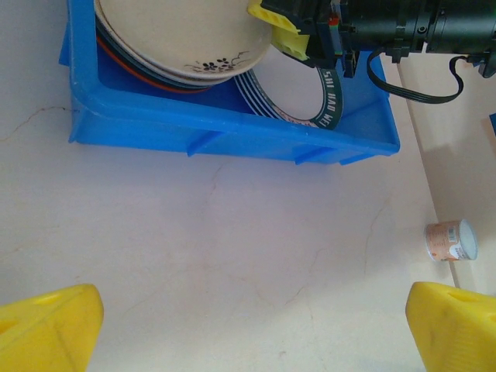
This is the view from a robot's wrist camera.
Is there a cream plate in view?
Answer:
Yes
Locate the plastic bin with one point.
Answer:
(232, 132)
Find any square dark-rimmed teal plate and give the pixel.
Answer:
Square dark-rimmed teal plate not visible
